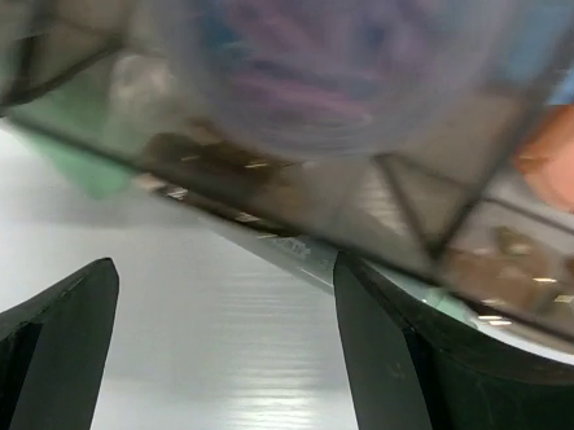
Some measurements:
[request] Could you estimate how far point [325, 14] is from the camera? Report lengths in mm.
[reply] About 86 millimeters
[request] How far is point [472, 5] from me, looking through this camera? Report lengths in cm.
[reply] About 8.7 centimeters
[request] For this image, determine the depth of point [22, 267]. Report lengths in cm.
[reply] About 17.2 centimeters
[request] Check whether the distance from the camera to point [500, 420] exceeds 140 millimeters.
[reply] No
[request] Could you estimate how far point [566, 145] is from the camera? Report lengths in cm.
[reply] About 13.9 centimeters
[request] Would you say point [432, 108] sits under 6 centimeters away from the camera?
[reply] No
